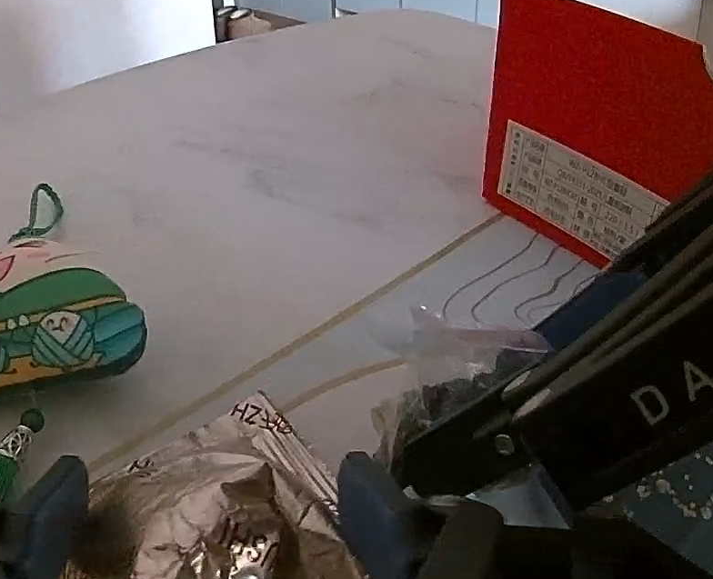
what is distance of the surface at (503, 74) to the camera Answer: 29.0 cm
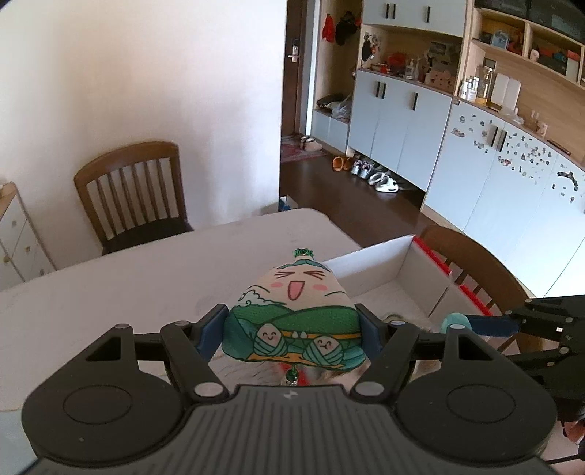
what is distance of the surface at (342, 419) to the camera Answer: 4.9 cm
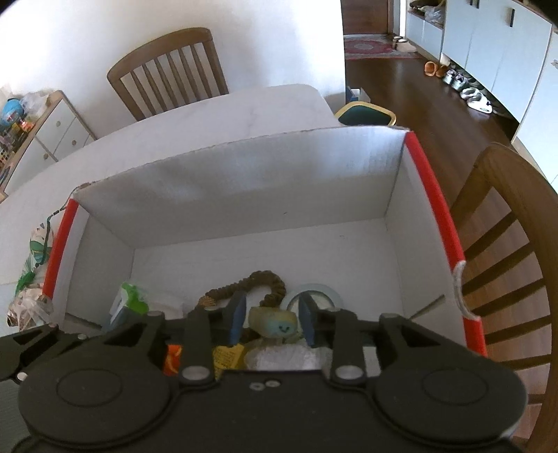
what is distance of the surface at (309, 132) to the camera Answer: 15.4 cm
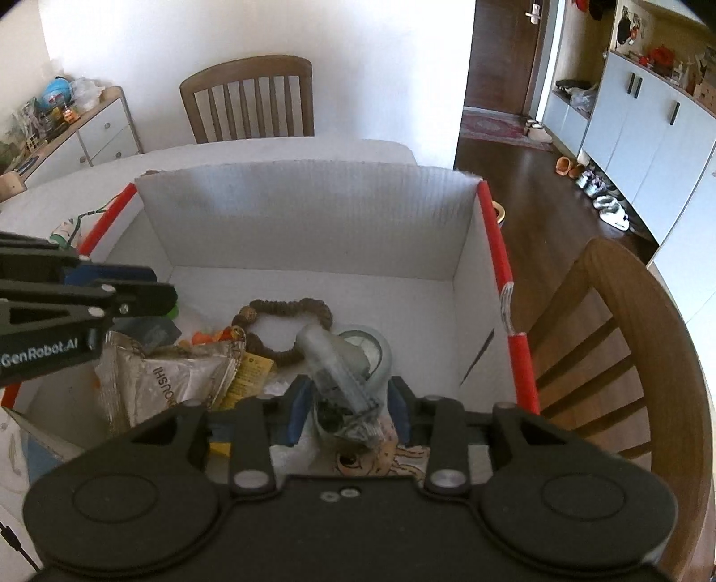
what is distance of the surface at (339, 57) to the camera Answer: 89.0 cm
